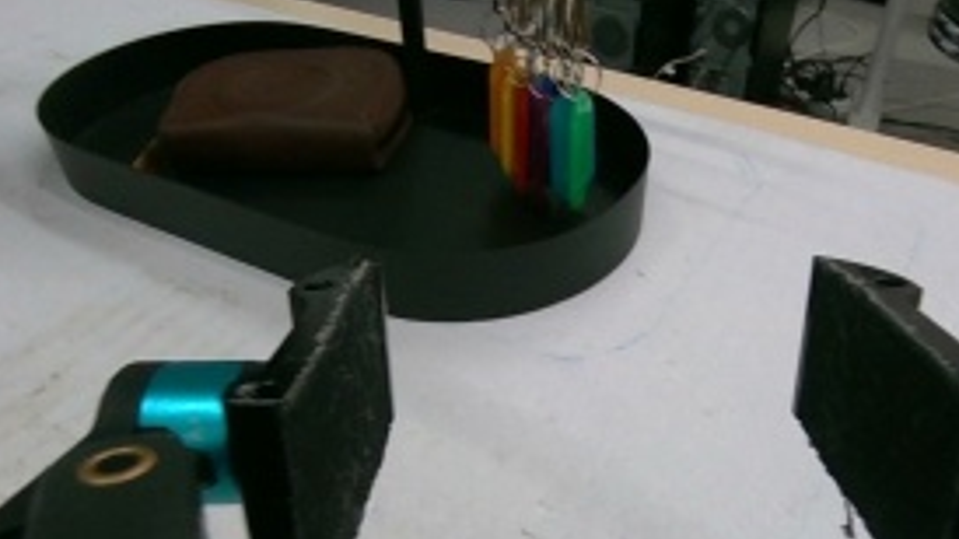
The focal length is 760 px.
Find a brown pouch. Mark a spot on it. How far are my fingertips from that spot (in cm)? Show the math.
Where the fingertips would meet: at (594, 400), depth ~ 11.2 cm
Brown pouch: at (274, 110), depth ~ 34.1 cm
Forward = object depth - fingertip depth = 34.1 - 11.2 = 22.9 cm
Right of the fingertips ~ -12.6 cm
Down from the fingertips ~ -11.7 cm
Total distance = sqrt(forward**2 + right**2 + down**2) = sqrt(22.9**2 + (-12.6)**2 + (-11.7)**2) = 28.6 cm
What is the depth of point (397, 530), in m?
0.208
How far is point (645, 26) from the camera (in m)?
1.502
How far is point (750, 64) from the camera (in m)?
1.617
